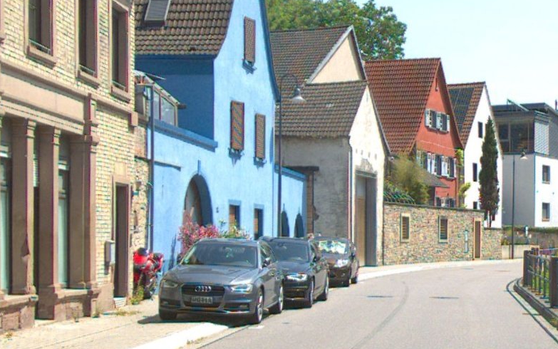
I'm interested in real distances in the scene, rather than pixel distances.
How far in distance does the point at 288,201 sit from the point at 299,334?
27366mm

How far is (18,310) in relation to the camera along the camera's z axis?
18.6 meters

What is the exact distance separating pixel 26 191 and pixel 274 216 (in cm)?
2425

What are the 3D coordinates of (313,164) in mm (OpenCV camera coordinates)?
(1502, -407, 50638)

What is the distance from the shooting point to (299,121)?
51.7 m

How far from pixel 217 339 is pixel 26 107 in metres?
4.64

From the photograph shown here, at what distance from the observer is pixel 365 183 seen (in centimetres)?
5441

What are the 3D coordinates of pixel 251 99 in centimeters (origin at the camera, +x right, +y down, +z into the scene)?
(-89, -240, 3946)

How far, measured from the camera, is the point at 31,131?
19.3m

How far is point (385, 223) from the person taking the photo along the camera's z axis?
5563 centimetres

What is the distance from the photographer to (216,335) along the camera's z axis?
19.0m

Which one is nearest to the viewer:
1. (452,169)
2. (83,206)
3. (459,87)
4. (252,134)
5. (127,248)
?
(83,206)

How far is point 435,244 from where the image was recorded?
62446 millimetres

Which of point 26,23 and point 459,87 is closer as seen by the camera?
point 26,23

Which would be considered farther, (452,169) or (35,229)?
(452,169)

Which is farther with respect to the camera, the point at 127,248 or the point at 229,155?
the point at 229,155

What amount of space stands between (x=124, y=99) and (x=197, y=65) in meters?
10.3

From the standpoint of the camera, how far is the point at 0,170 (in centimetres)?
1780

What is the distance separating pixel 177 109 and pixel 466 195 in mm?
43809

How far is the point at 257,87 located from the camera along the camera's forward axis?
133ft

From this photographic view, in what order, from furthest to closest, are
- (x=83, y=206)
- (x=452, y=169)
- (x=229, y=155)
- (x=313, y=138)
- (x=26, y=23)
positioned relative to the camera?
(x=452, y=169), (x=313, y=138), (x=229, y=155), (x=83, y=206), (x=26, y=23)

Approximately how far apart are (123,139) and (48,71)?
4553 millimetres

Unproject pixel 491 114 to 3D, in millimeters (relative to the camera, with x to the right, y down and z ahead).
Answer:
(14519, -4023, 78537)
